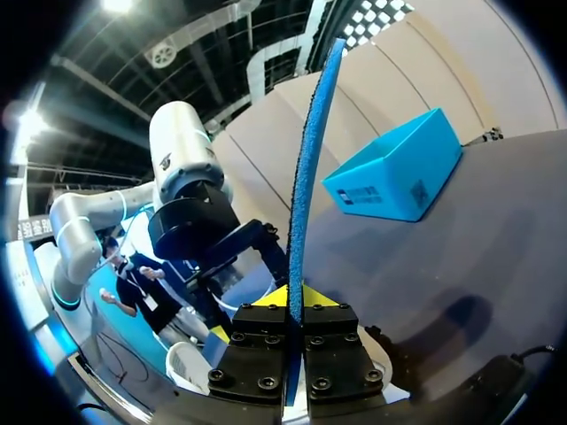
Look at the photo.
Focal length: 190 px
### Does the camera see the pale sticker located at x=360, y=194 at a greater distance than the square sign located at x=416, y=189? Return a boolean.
True

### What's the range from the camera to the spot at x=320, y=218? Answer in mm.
827 mm

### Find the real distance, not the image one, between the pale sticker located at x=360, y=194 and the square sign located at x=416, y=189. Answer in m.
0.163 m

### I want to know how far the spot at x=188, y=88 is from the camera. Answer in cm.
350.1 cm

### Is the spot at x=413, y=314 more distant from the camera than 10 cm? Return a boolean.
True

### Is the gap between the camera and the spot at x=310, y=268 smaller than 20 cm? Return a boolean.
False

